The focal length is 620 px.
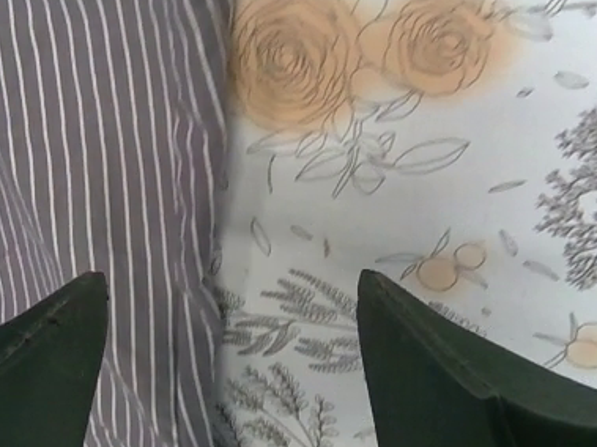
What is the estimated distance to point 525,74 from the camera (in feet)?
0.546

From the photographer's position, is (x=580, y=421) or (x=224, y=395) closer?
(x=580, y=421)

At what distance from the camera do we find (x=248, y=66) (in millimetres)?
182

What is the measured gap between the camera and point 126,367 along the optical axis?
0.223 m

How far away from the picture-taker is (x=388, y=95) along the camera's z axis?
176 millimetres

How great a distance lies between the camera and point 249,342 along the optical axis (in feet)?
0.705

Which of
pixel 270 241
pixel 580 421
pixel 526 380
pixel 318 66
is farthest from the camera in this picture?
pixel 270 241

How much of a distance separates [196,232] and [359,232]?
5.2cm

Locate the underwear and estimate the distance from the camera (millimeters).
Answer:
(48, 106), 202 millimeters

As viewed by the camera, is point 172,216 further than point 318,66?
Yes

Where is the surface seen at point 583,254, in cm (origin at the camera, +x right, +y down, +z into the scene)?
(7.8, 0.8, 17.9)

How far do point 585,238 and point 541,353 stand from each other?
3.8 centimetres

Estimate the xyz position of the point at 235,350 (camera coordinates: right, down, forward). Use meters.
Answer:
(-0.022, 0.044, 0.217)

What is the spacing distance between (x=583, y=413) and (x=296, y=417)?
0.528ft

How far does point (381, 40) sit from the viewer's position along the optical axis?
17.1cm

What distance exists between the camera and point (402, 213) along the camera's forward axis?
18.7 cm

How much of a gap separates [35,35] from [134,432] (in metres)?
0.149

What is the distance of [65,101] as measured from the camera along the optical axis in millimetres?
200
